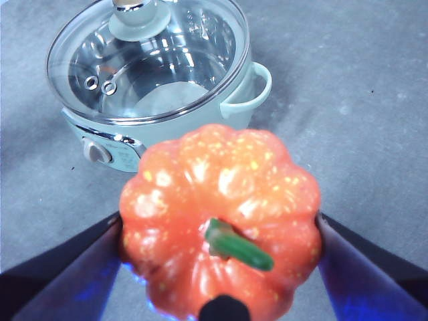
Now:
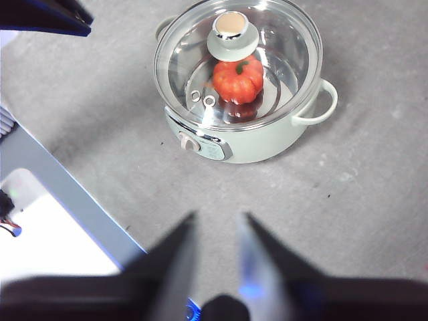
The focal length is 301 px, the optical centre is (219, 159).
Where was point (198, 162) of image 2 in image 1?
[119, 186]
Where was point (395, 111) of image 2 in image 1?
[342, 107]
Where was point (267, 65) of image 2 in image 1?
[194, 64]
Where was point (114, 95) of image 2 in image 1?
[17, 119]
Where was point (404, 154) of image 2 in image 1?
[360, 151]
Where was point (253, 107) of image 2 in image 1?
hidden
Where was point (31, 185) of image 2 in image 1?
out of view
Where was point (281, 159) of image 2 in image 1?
hidden
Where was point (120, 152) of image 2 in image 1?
[18, 185]
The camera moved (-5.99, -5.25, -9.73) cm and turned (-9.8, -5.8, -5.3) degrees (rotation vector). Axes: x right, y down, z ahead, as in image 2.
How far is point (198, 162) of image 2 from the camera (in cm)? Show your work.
In image 1: (119, 186)
Lens distortion: small
Corrected for the turn = (119, 186) rotated by (9.8, 5.8, 5.3) degrees = (152, 127)
Shift in x = 152 - 198 = -46 px
Pixels from centre = 152 - 219 = -67 px
Depth = (focal length · move right - pixels from centre · move ahead) / shift = (301 · (-5.99) - (-67) · (-9.73)) / (-46) = (-1802.99 - 651.91) / (-46) = -2454.9 / (-46) = 53.4 cm
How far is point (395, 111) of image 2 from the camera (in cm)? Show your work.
In image 1: (342, 107)
Lens distortion: small
Corrected for the turn = (342, 107) rotated by (9.8, 5.8, 5.3) degrees = (393, 62)
Shift in y = 62 - 111 = -49 px
Pixels from centre = 62 - 159 = -97 px
Depth = (focal length · move down - pixels from centre · move ahead) / shift = (301 · (-5.25) - (-97) · (-9.73)) / (-49) = (-1580.25 - 943.81) / (-49) = -2524.06 / (-49) = 51.5 cm
